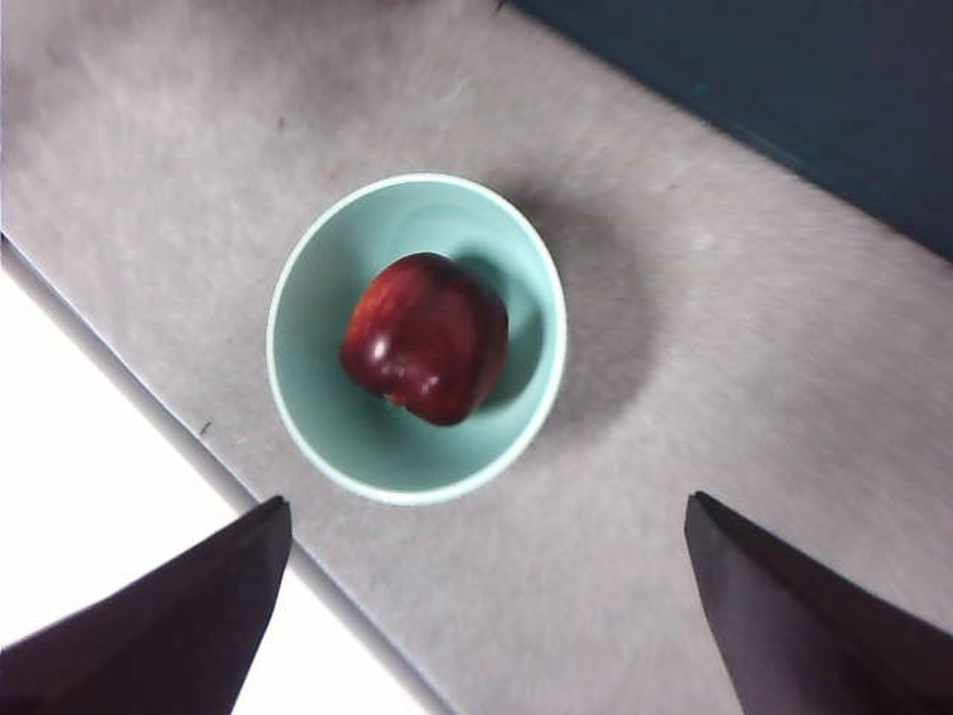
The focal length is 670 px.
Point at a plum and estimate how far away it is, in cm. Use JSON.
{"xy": [426, 338], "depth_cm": 24.9}
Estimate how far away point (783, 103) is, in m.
0.259
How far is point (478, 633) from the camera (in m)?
0.282
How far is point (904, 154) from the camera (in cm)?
24.3
